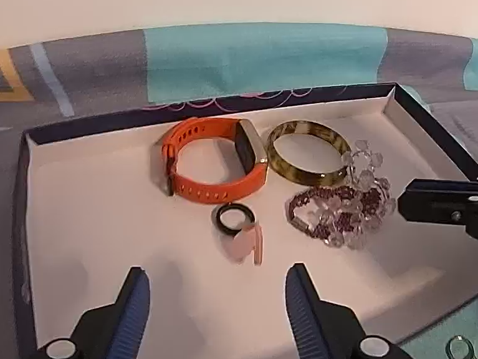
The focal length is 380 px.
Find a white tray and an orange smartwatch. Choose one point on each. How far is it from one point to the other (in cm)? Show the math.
White tray: pixel (217, 349), depth ~ 16.5 cm
Orange smartwatch: pixel (242, 132), depth ~ 24.3 cm
Difference across the image ~ 10.9 cm
Depth difference = 24.3 - 16.5 = 7.8 cm
Distance = sqrt(difference across the image**2 + depth difference**2) = sqrt(10.9**2 + 7.8**2) = 13.4 cm
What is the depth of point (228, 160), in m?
0.253
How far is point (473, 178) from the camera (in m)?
0.237
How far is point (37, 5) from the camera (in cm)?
25.8
